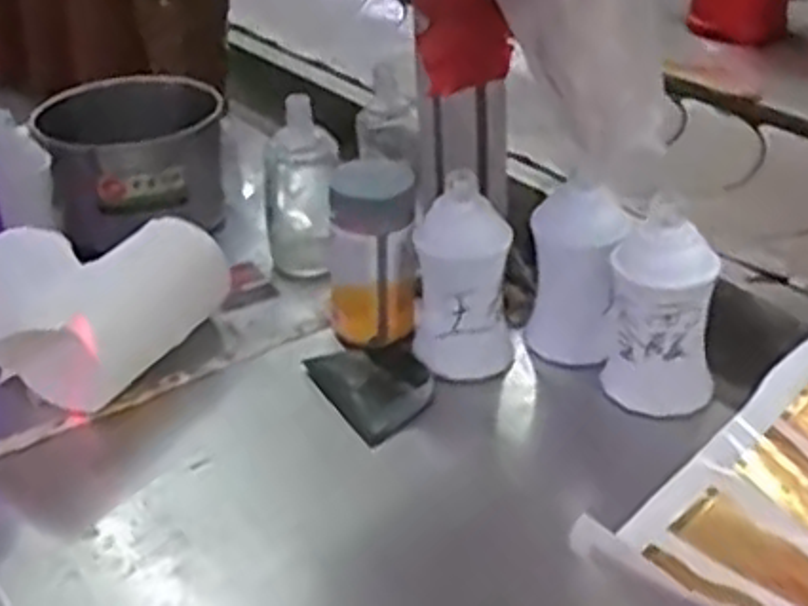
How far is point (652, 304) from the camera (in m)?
0.571
